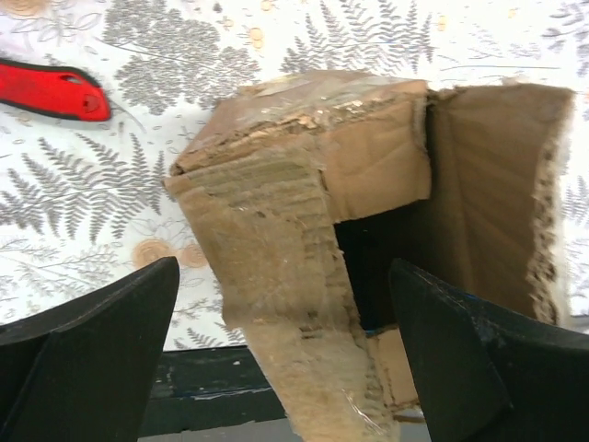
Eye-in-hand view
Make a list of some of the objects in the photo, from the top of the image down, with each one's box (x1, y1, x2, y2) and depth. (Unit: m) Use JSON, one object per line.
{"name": "red utility knife", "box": [0, 58, 111, 122], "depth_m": 0.272}
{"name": "brown cardboard box", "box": [166, 71, 572, 442], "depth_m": 0.138}

